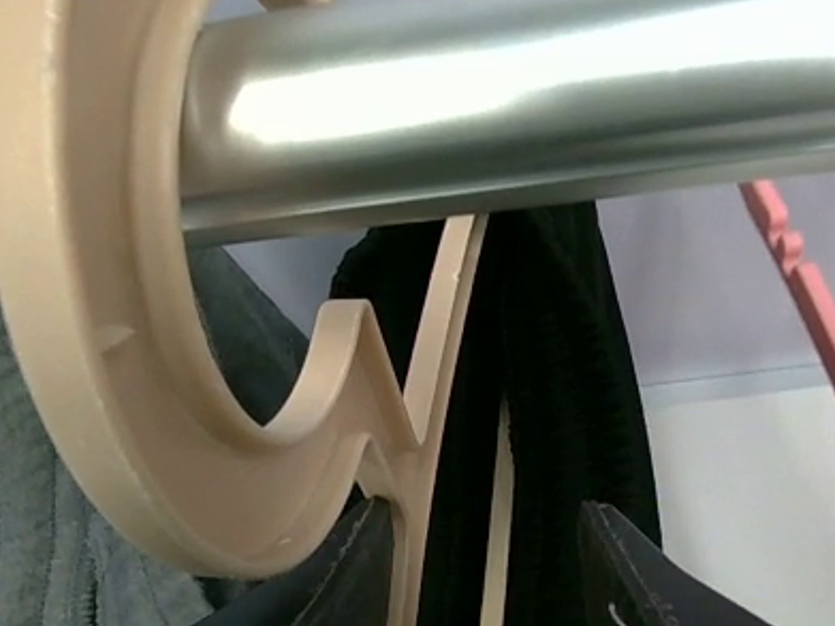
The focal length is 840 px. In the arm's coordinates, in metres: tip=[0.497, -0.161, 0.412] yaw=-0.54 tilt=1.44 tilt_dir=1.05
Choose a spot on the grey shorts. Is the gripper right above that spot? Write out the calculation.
Grey shorts: at (26, 520)
Where the gripper would land: (490, 525)
Error right in the picture ≈ -0.169 m
Error up in the picture ≈ 0.052 m
Picture right, in the arm's axes = (cos(yaw), sin(yaw)) = (cos(-0.54), sin(-0.54)) = (0.858, -0.514)
Picture up, in the arm's axes = (-sin(yaw), cos(yaw)) = (0.514, 0.858)
Move = error right * picture right + error up * picture up = -0.169 * (0.858, -0.514) + 0.052 * (0.514, 0.858) = (-0.118, 0.131) m
Target = tip + move = (0.497, -0.161) + (-0.118, 0.131) = (0.379, -0.030) m
Length of the move = sqrt((-0.118)^2 + 0.131^2) = 0.176 m
Lined up (within 0.02 m)? 0.176 >= 0.02, so no
